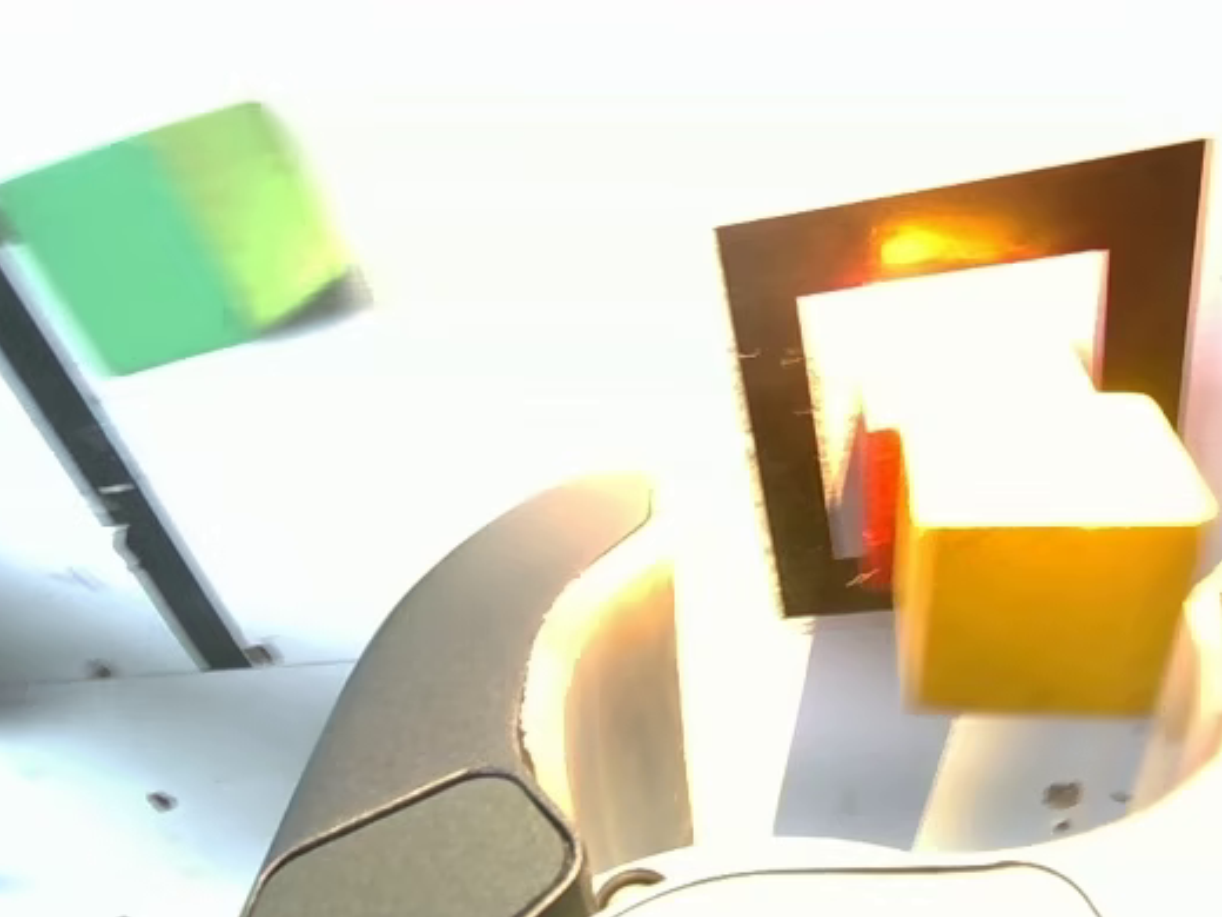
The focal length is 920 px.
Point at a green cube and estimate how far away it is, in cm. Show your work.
Position in the image: (182, 236)
Edges: (53, 287), (316, 193)
Size in the image = sqrt((316 - 53)^2 + (287 - 193)^2) = 279 px
Real size: about 5.6 cm
Depth = focal length * real size / size in the image = 920 * 5.6 / 279 = 18.5 cm
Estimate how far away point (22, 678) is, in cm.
31.6
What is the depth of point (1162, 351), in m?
0.196
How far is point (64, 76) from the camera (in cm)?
19.6
